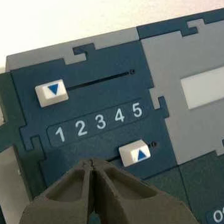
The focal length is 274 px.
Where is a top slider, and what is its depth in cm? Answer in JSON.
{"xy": [51, 92], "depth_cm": 17.0}
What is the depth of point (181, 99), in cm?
21.1
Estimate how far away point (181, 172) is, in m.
0.21
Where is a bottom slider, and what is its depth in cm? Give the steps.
Position in the image: (135, 153)
Edge pixels: (121, 157), (148, 147)
Size in the image = sqrt((148 - 121)^2 + (157 - 147)^2) = 29 px
Physical size: about 2.0 cm
Depth = focal length * physical size / size in the image = 274 * 2.0 / 29 = 18.9 cm
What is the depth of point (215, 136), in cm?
21.7
